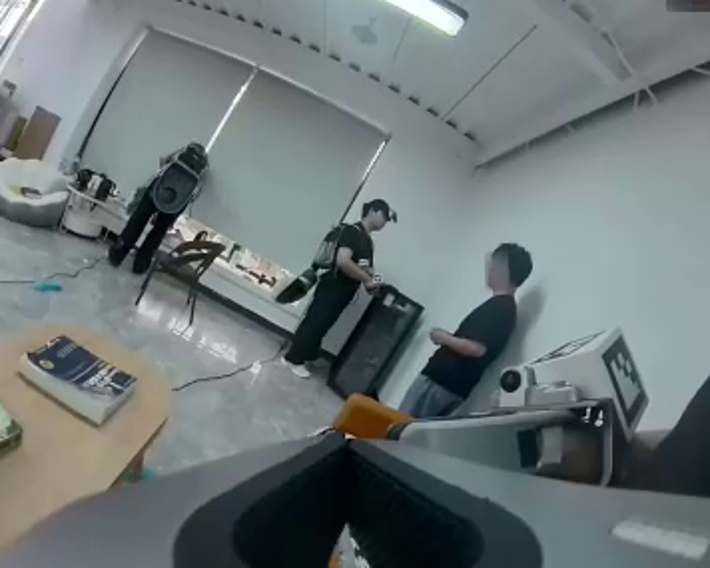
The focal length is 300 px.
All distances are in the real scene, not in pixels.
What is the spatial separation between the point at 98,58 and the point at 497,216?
16.329 ft

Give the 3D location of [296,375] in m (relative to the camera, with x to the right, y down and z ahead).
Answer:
(-0.513, 0.806, 2.541)

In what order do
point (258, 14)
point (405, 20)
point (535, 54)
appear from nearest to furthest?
point (535, 54), point (405, 20), point (258, 14)

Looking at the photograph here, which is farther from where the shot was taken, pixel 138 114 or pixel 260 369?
pixel 138 114

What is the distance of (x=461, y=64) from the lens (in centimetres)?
209.1

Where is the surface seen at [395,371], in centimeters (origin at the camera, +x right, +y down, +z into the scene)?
(38.9, 83.0, 277.2)

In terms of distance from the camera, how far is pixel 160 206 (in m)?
2.283

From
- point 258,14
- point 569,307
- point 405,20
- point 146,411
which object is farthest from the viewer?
point 258,14

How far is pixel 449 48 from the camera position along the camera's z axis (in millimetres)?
1993

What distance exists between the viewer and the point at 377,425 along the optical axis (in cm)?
135.4

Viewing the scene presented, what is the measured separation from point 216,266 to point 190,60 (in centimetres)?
260.8

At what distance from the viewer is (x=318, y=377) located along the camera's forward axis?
277.3cm

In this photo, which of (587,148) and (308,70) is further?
(308,70)

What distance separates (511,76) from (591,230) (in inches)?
55.37

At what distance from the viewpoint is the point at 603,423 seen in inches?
5.34

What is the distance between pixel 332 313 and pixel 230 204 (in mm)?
1807

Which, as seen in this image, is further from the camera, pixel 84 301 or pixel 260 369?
pixel 260 369

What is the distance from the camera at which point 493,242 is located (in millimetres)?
2260

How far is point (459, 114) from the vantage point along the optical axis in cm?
278.4

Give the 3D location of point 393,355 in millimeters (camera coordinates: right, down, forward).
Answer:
(339, 623, 2562)

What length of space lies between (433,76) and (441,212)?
1.425m

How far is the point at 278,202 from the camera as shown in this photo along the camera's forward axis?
3273mm

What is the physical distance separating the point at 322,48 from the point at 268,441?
365.8 cm
